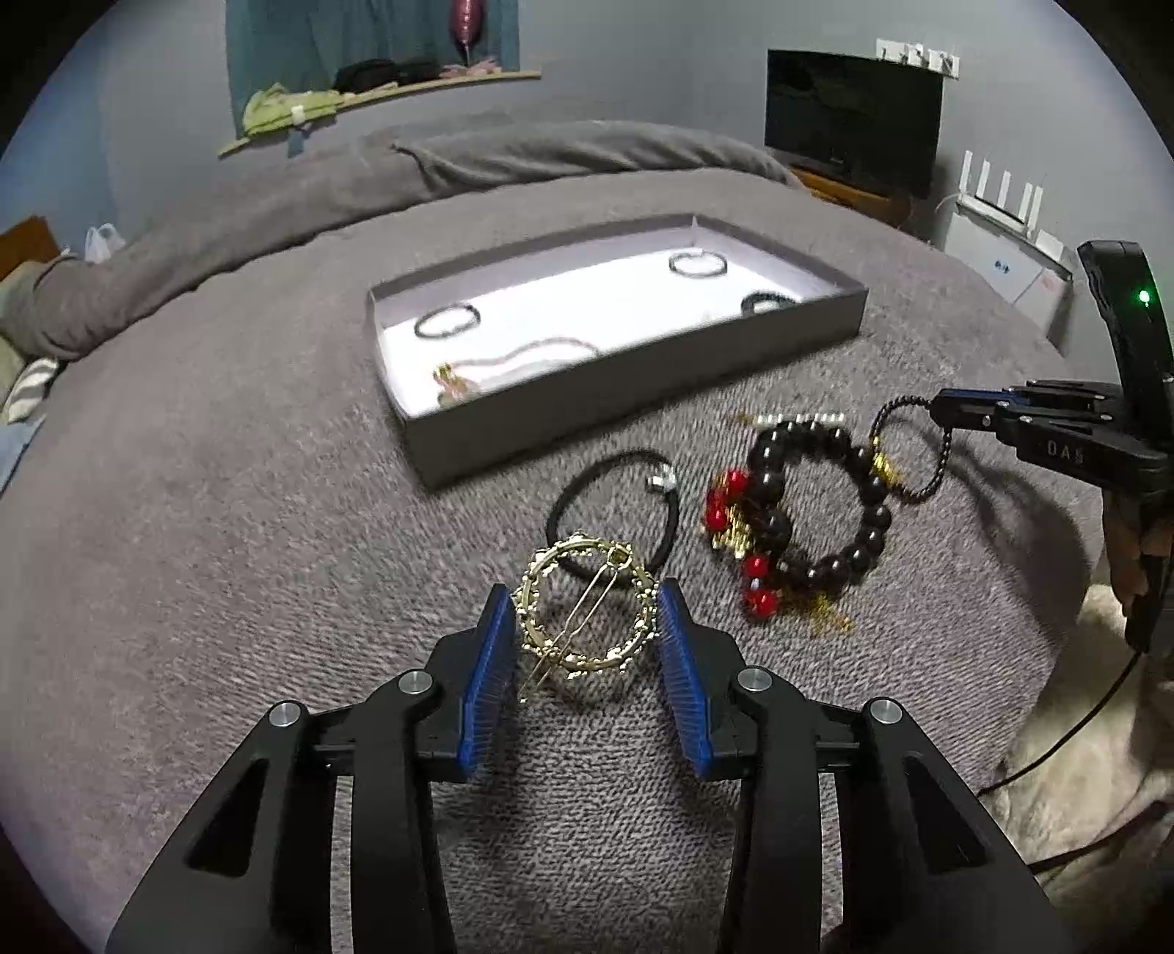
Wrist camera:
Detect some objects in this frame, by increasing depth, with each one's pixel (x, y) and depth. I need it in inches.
1. black ring bracelet: [664, 481]; 6.6 in
2. gray box: [445, 445]; 6.6 in
3. black ring bracelet: [897, 486]; 7.5 in
4. black ring bracelet: [749, 304]; 11.2 in

